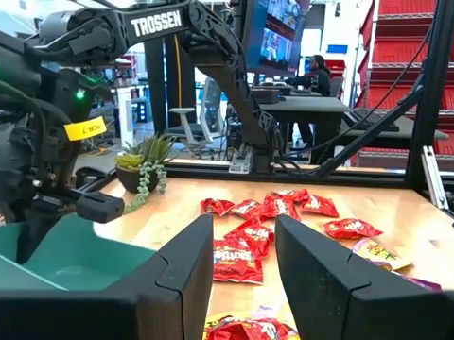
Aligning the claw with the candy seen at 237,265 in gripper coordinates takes 0.8 centimetres to the right and 19.0 centimetres down.
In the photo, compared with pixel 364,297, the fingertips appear higher.
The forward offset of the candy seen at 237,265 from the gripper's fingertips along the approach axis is 23.1 centimetres.
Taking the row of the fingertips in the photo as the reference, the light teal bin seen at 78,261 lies below it.
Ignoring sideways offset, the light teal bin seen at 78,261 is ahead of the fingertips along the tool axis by 23.3 centimetres.
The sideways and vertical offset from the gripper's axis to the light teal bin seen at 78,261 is 19.7 centimetres to the left and 18.5 centimetres down.
